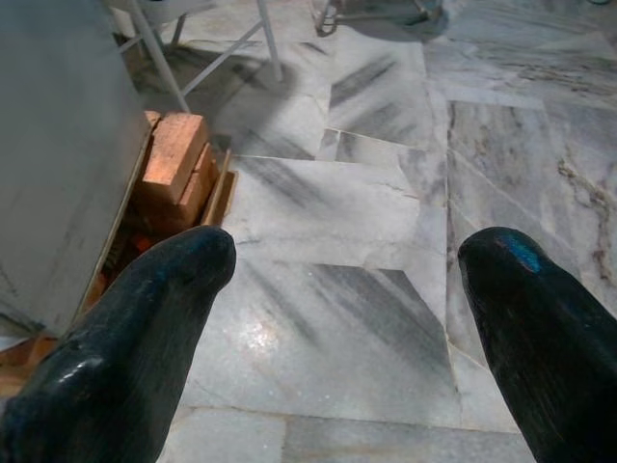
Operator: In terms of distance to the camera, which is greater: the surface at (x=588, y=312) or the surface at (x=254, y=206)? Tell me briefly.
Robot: My answer is the surface at (x=254, y=206).
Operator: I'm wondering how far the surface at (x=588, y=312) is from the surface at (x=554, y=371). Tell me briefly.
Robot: approx 12 mm
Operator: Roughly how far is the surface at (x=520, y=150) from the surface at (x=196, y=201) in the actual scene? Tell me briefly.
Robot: Just about 880 mm.
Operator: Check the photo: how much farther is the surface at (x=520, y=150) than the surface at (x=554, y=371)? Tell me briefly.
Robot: 1014 mm.
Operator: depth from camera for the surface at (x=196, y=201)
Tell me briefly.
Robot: I'd estimate 846 mm.
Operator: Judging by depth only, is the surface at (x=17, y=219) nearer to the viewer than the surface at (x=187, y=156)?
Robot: Yes
